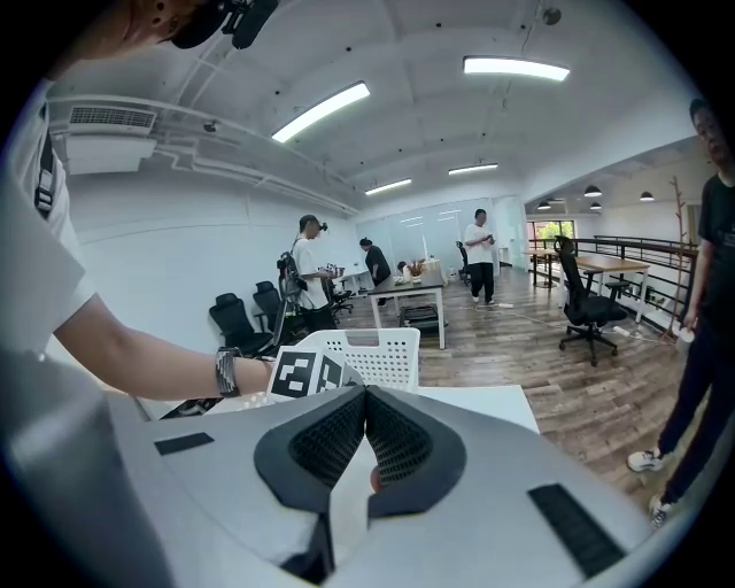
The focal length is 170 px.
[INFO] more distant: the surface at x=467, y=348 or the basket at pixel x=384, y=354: The surface at x=467, y=348.
